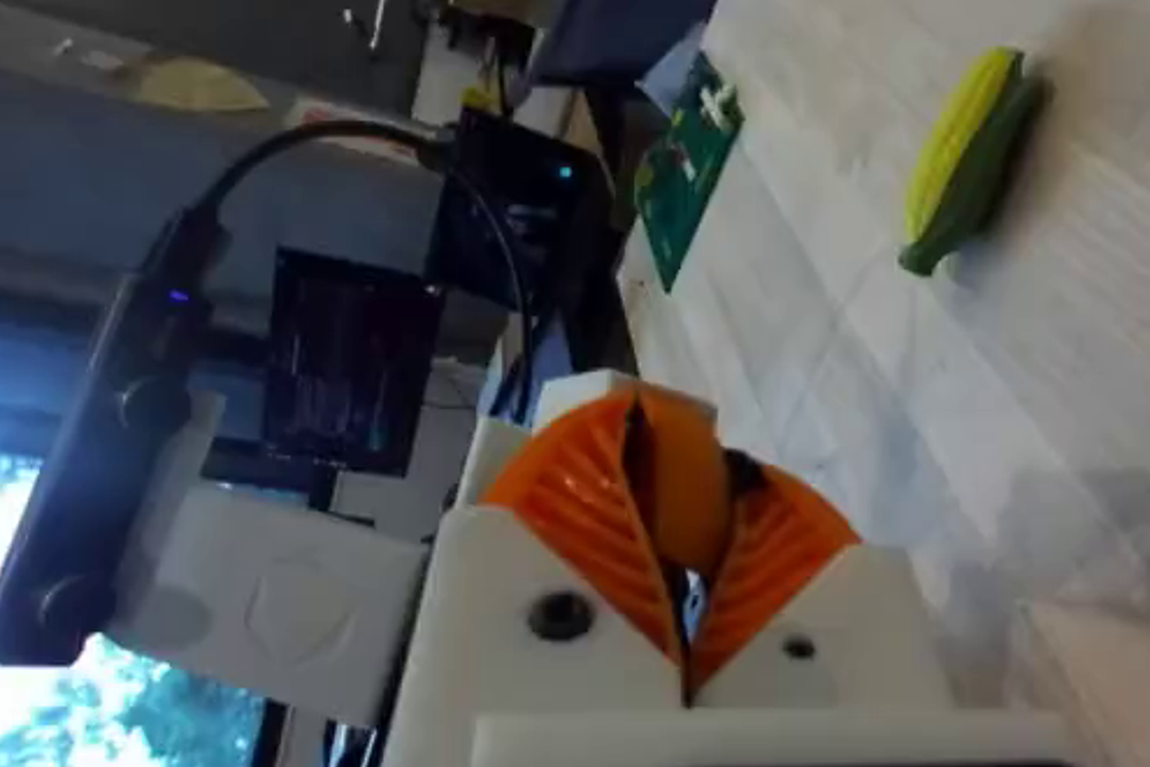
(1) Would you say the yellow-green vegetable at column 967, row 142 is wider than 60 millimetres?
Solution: no
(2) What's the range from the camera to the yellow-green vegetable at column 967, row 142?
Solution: Its depth is about 0.327 metres.
